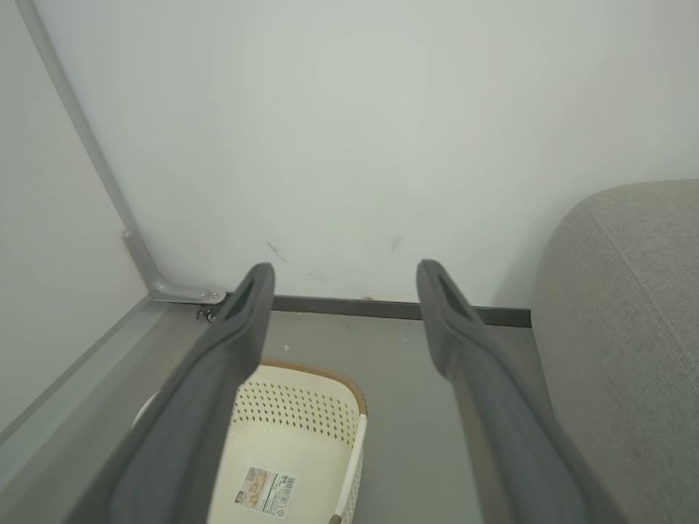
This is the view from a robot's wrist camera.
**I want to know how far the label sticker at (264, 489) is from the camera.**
522 mm

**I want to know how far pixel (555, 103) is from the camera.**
487 mm

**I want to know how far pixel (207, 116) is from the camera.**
613 mm

